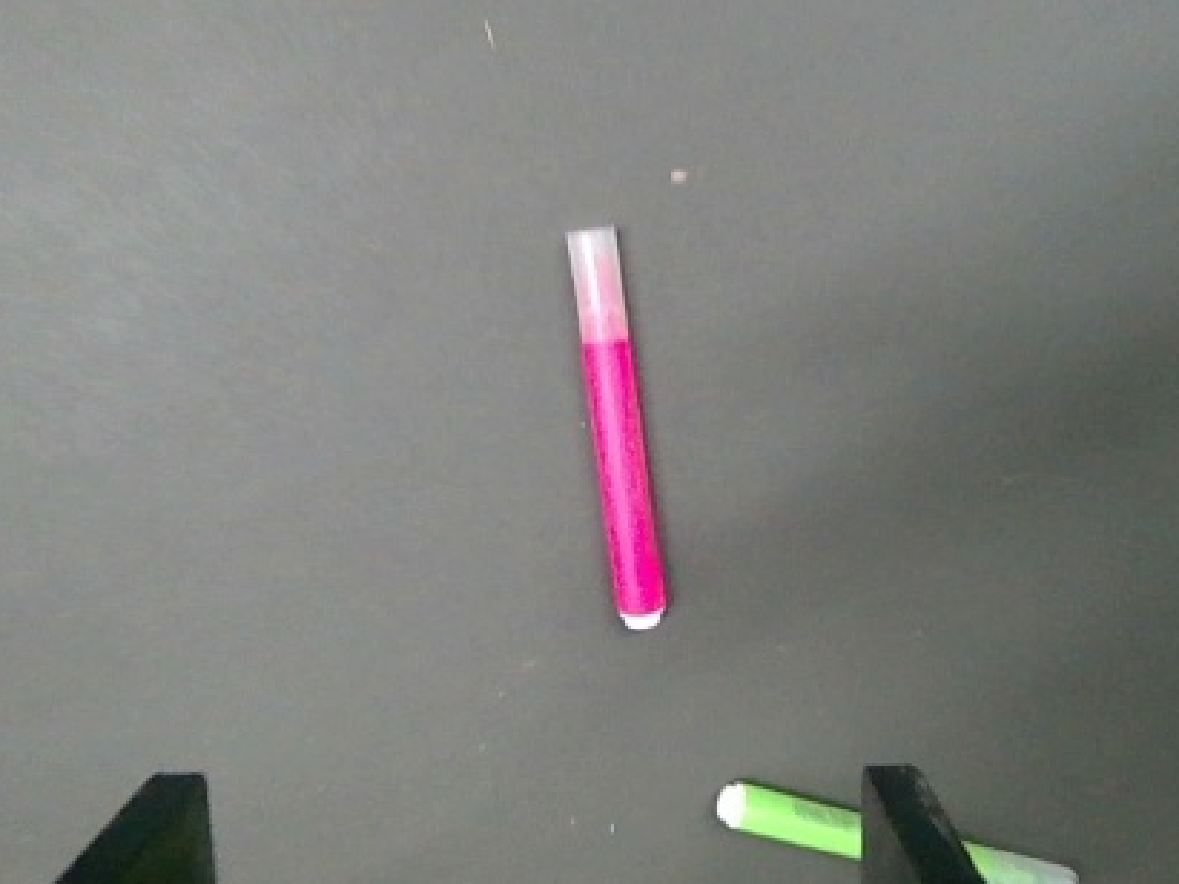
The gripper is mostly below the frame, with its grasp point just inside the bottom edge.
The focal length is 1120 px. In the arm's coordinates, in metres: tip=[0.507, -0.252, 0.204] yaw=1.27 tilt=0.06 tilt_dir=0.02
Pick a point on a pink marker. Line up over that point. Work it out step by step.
Pink marker: at (623, 480)
Going straight down, the gripper lands at: (569, 516)
Gap right in the picture: about 0.018 m
Gap up in the picture: about 0.014 m
Picture right, in the arm's axes = (cos(yaw), sin(yaw)) = (cos(1.27), sin(1.27)) = (0.296, 0.955)
Picture up, in the arm's axes = (-sin(yaw), cos(yaw)) = (-0.955, 0.296)
Move = gap right * picture right + gap up * picture up = 0.018 * (0.296, 0.955) + 0.014 * (-0.955, 0.296) = (-0.008, 0.021) m
Goal = tip + move = (0.507, -0.252) + (-0.008, 0.021) = (0.499, -0.231) m
Length of the move = sqrt((-0.008)^2 + 0.021^2) = 0.022 m
Lined up already (within 0.02 m)? 0.022 >= 0.02, so no
